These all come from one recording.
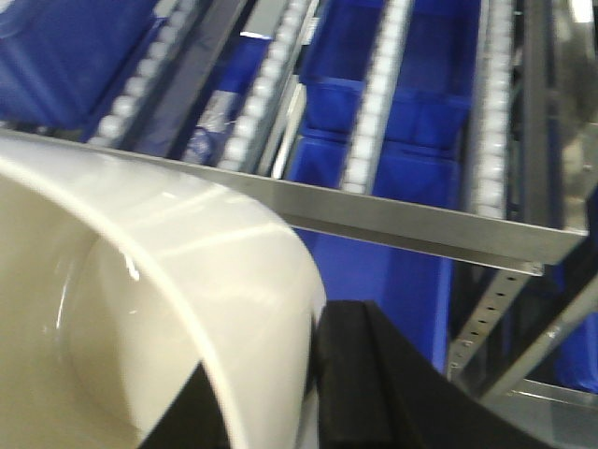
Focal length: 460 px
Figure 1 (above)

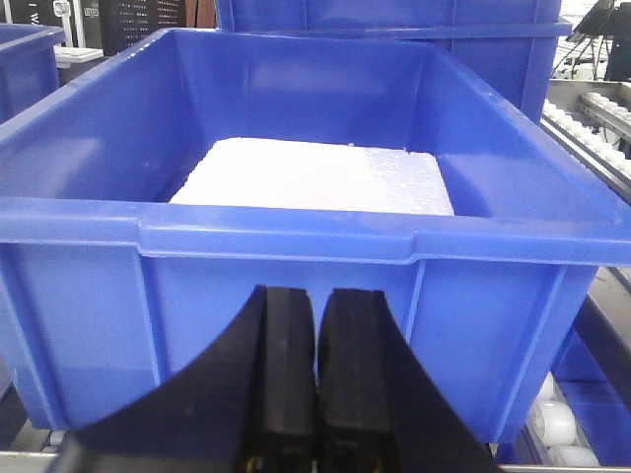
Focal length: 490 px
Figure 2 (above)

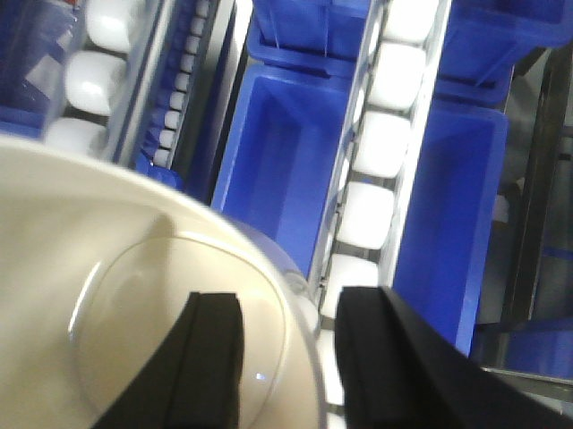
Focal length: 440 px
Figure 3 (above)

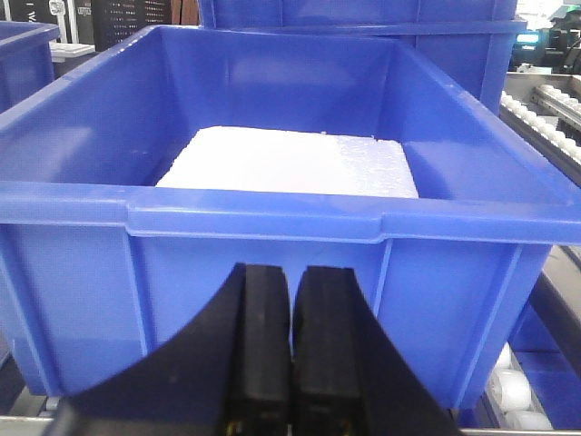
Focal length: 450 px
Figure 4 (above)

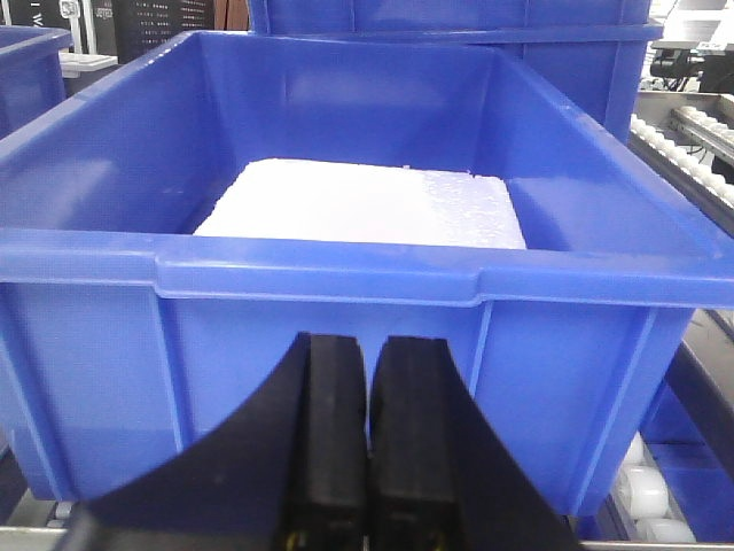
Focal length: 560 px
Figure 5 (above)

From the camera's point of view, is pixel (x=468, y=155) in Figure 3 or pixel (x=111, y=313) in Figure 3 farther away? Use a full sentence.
Ranking pixel (x=111, y=313) in Figure 3 and pixel (x=468, y=155) in Figure 3 by depth, the farther comes out as pixel (x=468, y=155) in Figure 3.
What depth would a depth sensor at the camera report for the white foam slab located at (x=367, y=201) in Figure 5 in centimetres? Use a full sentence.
The picture puts the white foam slab located at (x=367, y=201) in Figure 5 at a depth of 49.2 cm.
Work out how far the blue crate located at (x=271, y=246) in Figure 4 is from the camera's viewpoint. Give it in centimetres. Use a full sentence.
From the lens, the blue crate located at (x=271, y=246) in Figure 4 is about 23.9 cm away.
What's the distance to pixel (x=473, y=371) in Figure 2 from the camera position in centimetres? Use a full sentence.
The z-distance from the camera to pixel (x=473, y=371) in Figure 2 is 28.5 cm.
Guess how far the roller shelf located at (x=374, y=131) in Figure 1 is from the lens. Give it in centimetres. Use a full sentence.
The range from the camera to the roller shelf located at (x=374, y=131) in Figure 1 is 57.2 cm.
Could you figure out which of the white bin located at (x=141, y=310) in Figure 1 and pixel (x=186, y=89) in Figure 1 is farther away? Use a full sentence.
Between pixel (x=186, y=89) in Figure 1 and the white bin located at (x=141, y=310) in Figure 1, the one that lies farther from the camera is pixel (x=186, y=89) in Figure 1.
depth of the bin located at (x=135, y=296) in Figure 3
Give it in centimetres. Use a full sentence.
The estimated depth of the bin located at (x=135, y=296) in Figure 3 from the camera is 19.0 cm.
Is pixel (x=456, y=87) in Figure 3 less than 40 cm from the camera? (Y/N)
N.
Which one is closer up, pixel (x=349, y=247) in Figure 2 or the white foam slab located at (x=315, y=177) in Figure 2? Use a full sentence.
Comparing how far pixel (x=349, y=247) in Figure 2 and the white foam slab located at (x=315, y=177) in Figure 2 are from the camera, the nearer is pixel (x=349, y=247) in Figure 2.
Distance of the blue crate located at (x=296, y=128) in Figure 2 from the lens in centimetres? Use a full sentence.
Seen from the camera, the blue crate located at (x=296, y=128) in Figure 2 lies at a depth of 67.3 cm.
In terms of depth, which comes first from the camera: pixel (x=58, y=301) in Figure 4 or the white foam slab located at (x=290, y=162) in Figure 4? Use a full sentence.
Pixel (x=58, y=301) in Figure 4 and the white foam slab located at (x=290, y=162) in Figure 4 differ in depth, and the closer of them is pixel (x=58, y=301) in Figure 4.
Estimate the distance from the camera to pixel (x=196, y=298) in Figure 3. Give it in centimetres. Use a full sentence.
Pixel (x=196, y=298) in Figure 3 has a depth from the camera of 11.1 cm.
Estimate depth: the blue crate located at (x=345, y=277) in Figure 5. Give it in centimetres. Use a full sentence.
The blue crate located at (x=345, y=277) in Figure 5 has a depth from the camera of 20.8 cm.
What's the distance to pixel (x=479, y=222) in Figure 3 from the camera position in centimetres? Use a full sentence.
In camera coordinates, pixel (x=479, y=222) in Figure 3 has a depth of 58.1 cm.
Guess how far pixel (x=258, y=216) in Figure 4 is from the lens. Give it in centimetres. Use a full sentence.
Pixel (x=258, y=216) in Figure 4 has a depth from the camera of 20.8 cm.
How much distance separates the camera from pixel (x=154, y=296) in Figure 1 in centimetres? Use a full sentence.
The camera is separated from pixel (x=154, y=296) in Figure 1 by 17.6 cm.
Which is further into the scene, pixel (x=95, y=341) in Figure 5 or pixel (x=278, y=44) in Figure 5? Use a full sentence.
Out of pixel (x=95, y=341) in Figure 5 and pixel (x=278, y=44) in Figure 5, the one further from the camera is pixel (x=278, y=44) in Figure 5.
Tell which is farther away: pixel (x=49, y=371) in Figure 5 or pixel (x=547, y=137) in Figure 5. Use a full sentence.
Of pixel (x=49, y=371) in Figure 5 and pixel (x=547, y=137) in Figure 5, the one farther from the camera is pixel (x=547, y=137) in Figure 5.
